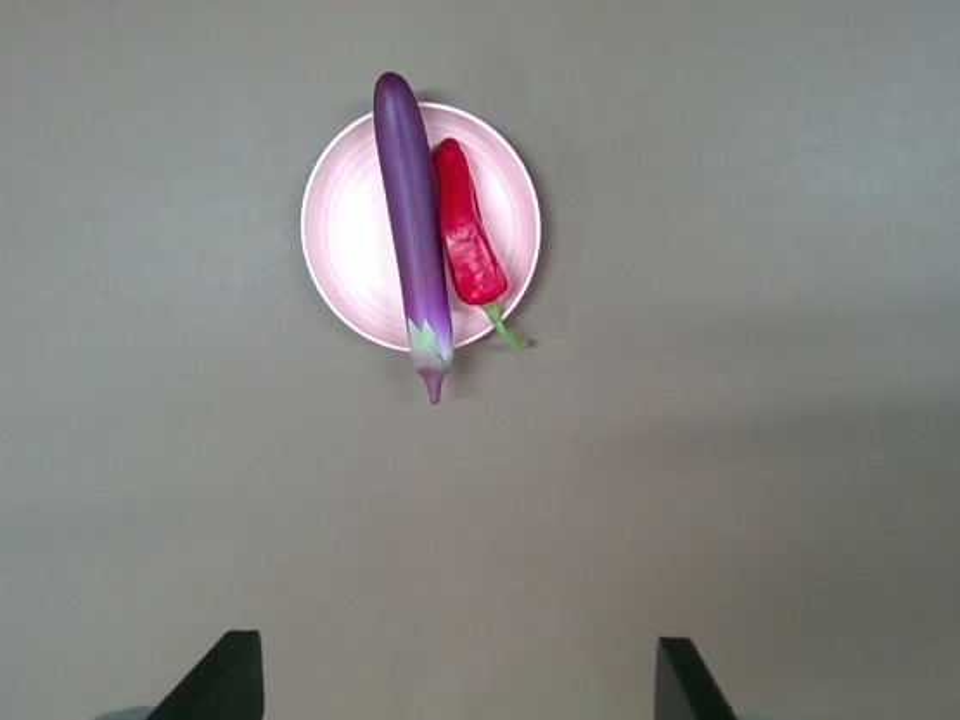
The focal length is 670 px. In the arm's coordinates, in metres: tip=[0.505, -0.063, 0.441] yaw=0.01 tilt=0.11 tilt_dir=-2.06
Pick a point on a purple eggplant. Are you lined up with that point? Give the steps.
Purple eggplant: at (398, 122)
Spot straight below the gripper: (517, 398)
Error right in the image ≈ -0.081 m
Error up in the image ≈ 0.221 m
Image right, in the arm's axes = (cos(yaw), sin(yaw)) = (cos(0.01), sin(0.01)) = (1.000, 0.010)
Image up, in the arm's axes = (-sin(yaw), cos(yaw)) = (-0.010, 1.000)
Move = error right × image right + error up × image up = -0.081 × (1.000, 0.010) + 0.221 × (-0.010, 1.000) = (-0.083, 0.220) m
Target = tip + move = (0.505, -0.063) + (-0.083, 0.220) = (0.422, 0.157) m
Length of the move = √((-0.083)² + 0.220²) = 0.235 m
Lined up (within 0.02 m)? 0.235 ≥ 0.02, so no
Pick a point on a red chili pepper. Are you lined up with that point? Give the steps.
Red chili pepper: at (480, 277)
Spot straight below the gripper: (517, 398)
Error right in the image ≈ -0.026 m
Error up in the image ≈ 0.106 m
Image right, in the arm's axes = (cos(yaw), sin(yaw)) = (cos(0.01), sin(0.01)) = (1.000, 0.010)
Image up, in the arm's axes = (-sin(yaw), cos(yaw)) = (-0.010, 1.000)
Move = error right × image right + error up × image up = -0.026 × (1.000, 0.010) + 0.106 × (-0.010, 1.000) = (-0.027, 0.106) m
Target = tip + move = (0.505, -0.063) + (-0.027, 0.106) = (0.478, 0.043) m
Length of the move = √((-0.027)² + 0.106²) = 0.109 m
Lined up (within 0.02 m)? 0.109 ≥ 0.02, so no
